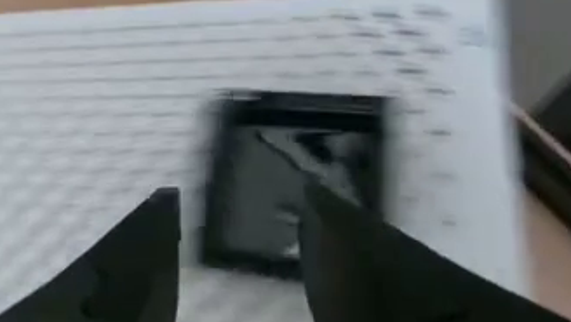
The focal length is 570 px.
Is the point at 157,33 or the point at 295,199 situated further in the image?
the point at 157,33

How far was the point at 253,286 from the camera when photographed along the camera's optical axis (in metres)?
0.202

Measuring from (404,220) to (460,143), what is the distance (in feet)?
0.110

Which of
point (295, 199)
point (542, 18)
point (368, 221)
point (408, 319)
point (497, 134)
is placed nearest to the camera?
point (408, 319)

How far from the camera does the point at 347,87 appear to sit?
0.218m

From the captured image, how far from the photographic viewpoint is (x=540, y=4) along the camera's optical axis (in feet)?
4.083

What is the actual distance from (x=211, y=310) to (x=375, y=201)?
0.070 meters

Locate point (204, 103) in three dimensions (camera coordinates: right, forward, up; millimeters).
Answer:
(-33, 222, 23)

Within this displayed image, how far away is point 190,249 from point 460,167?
99mm

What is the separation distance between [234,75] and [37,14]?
0.101 m

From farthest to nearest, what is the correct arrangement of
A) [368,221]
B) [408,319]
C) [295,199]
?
1. [295,199]
2. [368,221]
3. [408,319]

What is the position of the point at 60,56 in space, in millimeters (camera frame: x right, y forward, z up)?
(-100, 234, 46)

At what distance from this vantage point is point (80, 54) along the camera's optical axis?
0.766 feet

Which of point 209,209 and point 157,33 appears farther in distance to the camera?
point 157,33

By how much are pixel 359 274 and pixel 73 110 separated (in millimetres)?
182

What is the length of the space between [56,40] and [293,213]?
0.445ft

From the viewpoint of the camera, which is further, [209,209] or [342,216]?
[209,209]

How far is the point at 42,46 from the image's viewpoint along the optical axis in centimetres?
23.6

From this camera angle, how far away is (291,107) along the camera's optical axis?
0.195 metres

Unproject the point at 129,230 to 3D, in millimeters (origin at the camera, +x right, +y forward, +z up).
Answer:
(-23, 81, -10)

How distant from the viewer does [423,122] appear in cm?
21.2

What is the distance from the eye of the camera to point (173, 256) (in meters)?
0.085

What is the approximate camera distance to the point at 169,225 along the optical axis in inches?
3.35
